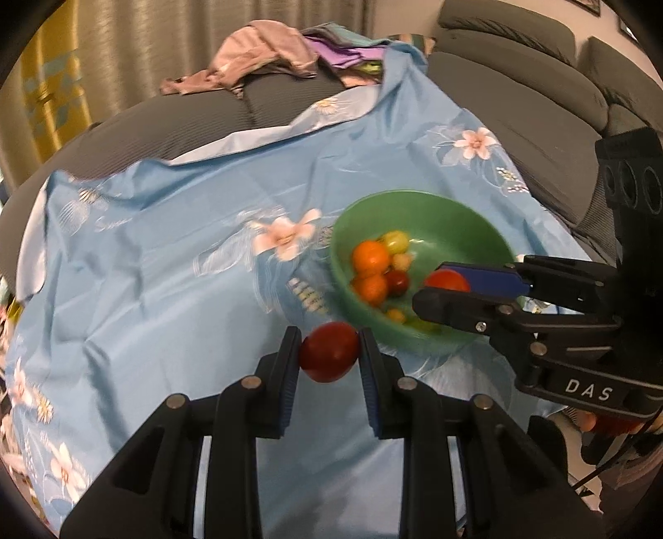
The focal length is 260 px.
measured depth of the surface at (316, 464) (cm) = 17.2
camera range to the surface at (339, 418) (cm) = 20.0
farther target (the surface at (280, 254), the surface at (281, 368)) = surface at (280, 254)
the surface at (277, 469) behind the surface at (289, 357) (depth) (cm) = 7.5
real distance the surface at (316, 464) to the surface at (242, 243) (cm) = 26.1
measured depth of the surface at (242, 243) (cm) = 30.5
